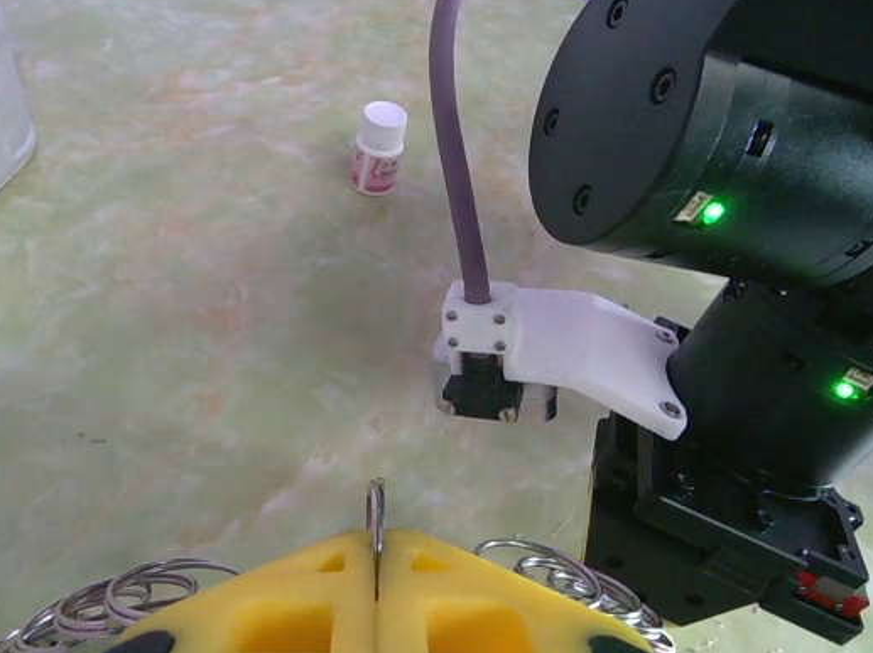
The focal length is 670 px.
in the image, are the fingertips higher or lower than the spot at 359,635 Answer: In the image, the fingertips appear higher than the spot at 359,635.
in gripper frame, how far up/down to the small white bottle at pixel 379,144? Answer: The up/down offset of the small white bottle at pixel 379,144 from the tool axis, in the gripper frame, is 0.028 metres down.
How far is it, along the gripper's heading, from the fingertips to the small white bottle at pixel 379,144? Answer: The along-axis distance from the fingertips to the small white bottle at pixel 379,144 works out to 0.315 metres.
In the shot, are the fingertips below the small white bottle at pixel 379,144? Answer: Yes.
